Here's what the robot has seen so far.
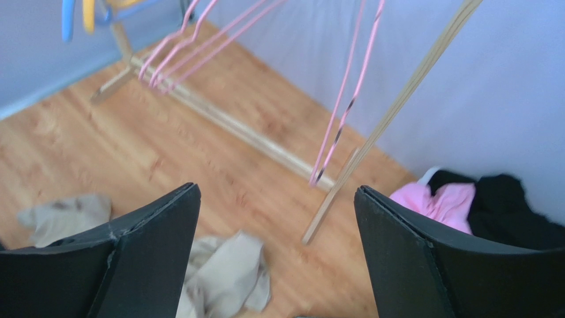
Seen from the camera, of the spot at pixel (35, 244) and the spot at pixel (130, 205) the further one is the spot at pixel (130, 205).
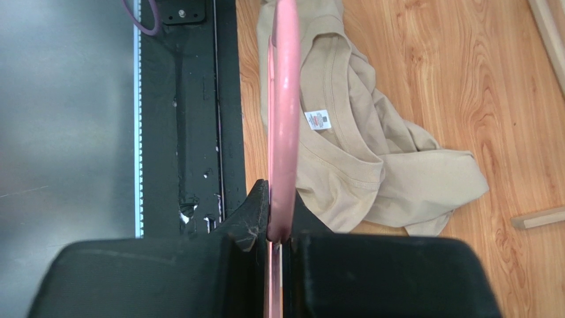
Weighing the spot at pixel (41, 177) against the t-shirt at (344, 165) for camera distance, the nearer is the t-shirt at (344, 165).
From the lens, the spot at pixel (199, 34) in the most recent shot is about 454 mm away.
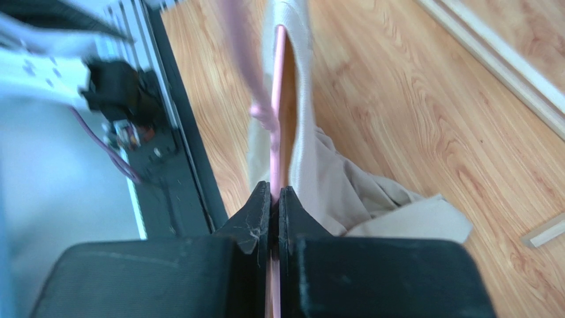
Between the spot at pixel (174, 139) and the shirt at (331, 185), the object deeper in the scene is the spot at pixel (174, 139).
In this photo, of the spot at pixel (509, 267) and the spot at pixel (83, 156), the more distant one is the spot at pixel (83, 156).
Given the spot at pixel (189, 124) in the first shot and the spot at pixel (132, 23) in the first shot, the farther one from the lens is the spot at pixel (132, 23) in the first shot.
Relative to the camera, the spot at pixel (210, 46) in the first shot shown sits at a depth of 834 mm.
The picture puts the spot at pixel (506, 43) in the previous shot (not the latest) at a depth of 434 mm.
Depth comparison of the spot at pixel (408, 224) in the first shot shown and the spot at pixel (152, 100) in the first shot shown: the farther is the spot at pixel (152, 100) in the first shot shown.
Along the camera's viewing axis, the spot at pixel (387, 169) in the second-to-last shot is 373 mm out.
